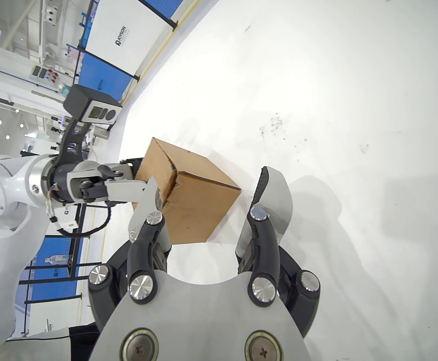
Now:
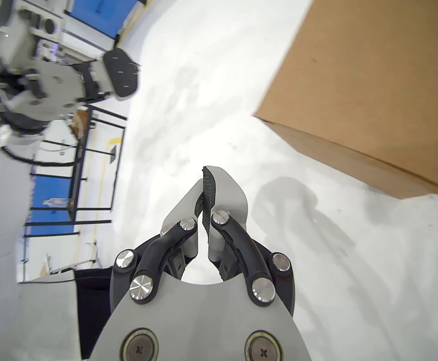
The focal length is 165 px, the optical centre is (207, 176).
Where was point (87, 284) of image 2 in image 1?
[81, 339]
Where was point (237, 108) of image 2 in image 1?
hidden
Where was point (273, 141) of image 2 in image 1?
hidden
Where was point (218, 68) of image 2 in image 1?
[164, 135]
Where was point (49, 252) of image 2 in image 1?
[50, 318]
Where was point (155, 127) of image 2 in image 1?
hidden
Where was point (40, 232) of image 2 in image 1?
[41, 296]
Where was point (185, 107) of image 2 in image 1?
hidden
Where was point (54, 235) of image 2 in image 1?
[55, 299]
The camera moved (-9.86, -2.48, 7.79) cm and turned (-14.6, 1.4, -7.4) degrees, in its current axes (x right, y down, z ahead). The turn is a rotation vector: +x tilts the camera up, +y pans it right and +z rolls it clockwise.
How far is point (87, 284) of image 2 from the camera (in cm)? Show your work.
In image 1: (81, 339)
Lens distortion: too large to triangulate
Depth by eye: about 65.0 cm
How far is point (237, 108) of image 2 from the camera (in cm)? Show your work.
In image 1: hidden, so can't triangulate
Depth by eye: about 20.0 cm
